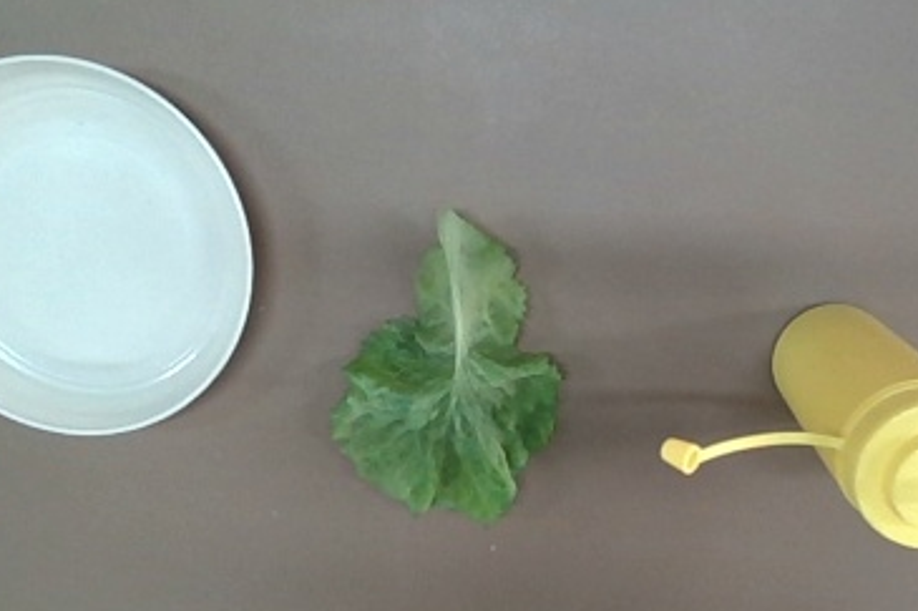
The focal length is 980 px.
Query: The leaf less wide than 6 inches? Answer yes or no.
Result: Yes
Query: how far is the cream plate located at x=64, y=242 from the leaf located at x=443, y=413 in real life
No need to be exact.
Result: 9 inches
